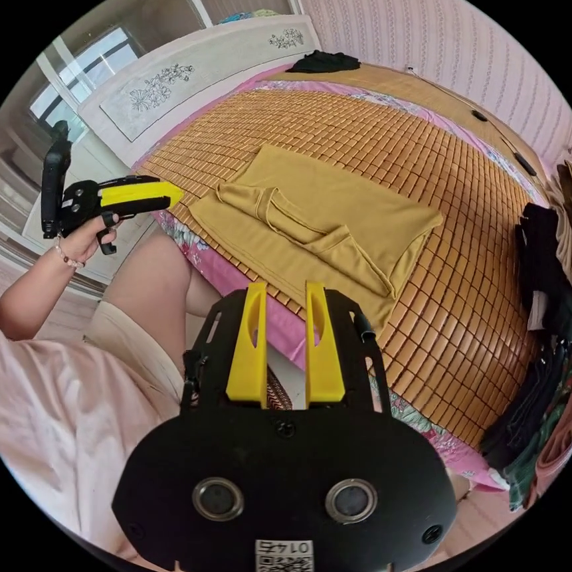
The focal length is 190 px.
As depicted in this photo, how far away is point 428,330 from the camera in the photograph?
26.8 cm

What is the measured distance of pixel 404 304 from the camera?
0.290 meters

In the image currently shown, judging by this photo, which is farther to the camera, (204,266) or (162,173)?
(162,173)

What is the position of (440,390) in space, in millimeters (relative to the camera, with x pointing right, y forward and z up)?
(273, 231, -185)

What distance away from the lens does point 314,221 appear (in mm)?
370

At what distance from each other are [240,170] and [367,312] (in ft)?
1.612

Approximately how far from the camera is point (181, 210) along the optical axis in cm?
47.2

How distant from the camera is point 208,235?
0.422 meters

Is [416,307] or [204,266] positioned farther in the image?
[204,266]

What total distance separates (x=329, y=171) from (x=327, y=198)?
3.84 inches

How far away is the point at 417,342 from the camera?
0.267 meters

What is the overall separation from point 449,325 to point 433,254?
5.59 inches

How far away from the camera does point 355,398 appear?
0.056m

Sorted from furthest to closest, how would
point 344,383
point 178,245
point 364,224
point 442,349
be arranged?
1. point 178,245
2. point 364,224
3. point 442,349
4. point 344,383

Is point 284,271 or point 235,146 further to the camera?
point 235,146

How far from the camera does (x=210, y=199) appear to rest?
17.91 inches

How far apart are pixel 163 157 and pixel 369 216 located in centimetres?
95.4

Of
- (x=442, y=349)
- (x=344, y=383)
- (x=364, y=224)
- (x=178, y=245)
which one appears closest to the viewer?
(x=344, y=383)

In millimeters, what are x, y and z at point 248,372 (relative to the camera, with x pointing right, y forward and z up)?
(-15, 66, -33)

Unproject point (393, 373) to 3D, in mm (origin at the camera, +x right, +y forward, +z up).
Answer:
(180, 262, -145)

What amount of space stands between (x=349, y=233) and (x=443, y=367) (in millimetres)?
310

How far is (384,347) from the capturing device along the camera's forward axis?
278 mm

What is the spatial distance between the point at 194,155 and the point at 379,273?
764mm
